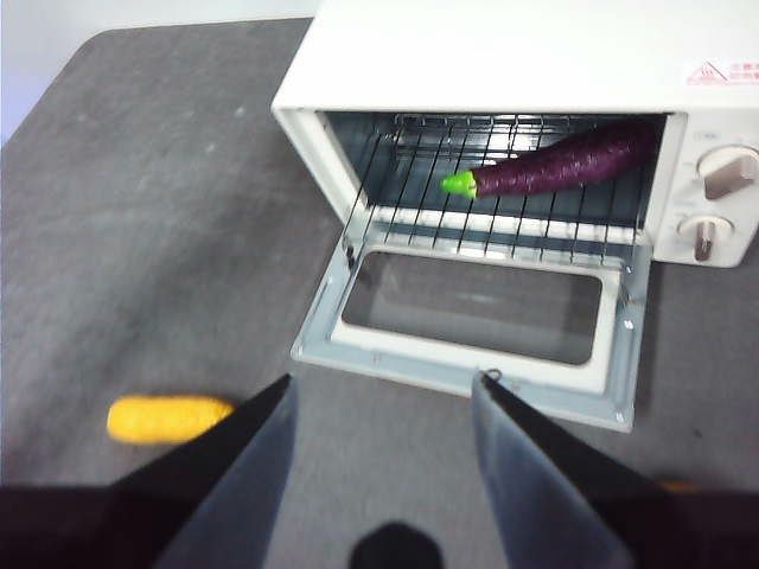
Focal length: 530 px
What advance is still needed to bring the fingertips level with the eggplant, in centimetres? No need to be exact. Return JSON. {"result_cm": 32}
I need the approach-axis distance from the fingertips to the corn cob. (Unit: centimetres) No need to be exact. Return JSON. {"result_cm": 30}
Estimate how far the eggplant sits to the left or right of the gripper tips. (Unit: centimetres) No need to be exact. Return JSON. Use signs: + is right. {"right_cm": 14}
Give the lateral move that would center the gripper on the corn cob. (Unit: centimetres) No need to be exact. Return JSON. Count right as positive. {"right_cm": -20}
